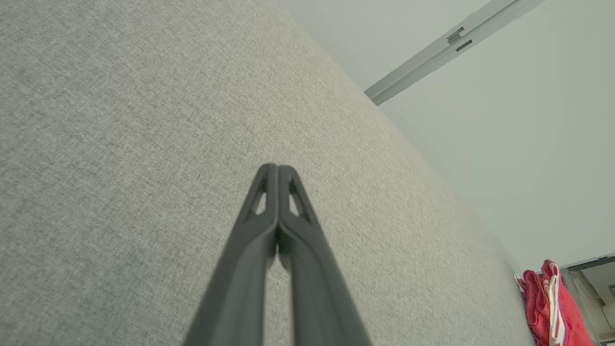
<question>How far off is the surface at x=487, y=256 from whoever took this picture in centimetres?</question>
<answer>49.1 cm</answer>
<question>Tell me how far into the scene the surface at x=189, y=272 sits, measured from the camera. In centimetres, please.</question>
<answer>15.3 cm</answer>
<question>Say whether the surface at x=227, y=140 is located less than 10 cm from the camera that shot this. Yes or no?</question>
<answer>no</answer>
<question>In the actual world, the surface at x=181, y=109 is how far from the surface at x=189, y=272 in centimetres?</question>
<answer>9.6 cm</answer>
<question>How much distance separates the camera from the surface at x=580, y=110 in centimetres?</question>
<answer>77.4 cm</answer>
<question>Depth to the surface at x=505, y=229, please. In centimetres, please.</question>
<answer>108.5 cm</answer>
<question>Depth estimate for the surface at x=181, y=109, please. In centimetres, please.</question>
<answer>18.5 cm</answer>
